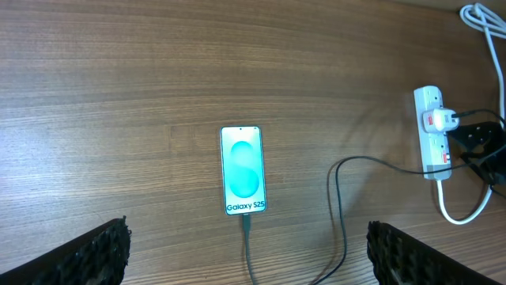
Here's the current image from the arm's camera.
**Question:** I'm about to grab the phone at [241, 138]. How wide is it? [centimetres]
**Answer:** The width across the phone at [241, 138] works out to 7.0 cm.

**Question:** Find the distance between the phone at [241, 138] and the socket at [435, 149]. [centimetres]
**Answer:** The 3D distance between the phone at [241, 138] and the socket at [435, 149] comes to 42.7 cm.

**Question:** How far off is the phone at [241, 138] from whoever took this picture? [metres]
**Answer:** In camera coordinates, the phone at [241, 138] has a depth of 0.436 m.

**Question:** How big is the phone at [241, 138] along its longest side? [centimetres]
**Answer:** Measured end to end, the phone at [241, 138] is approximately 14.4 cm.

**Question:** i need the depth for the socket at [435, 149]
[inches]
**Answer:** Relative to the camera, the socket at [435, 149] sits at a depth of 21.5 in.

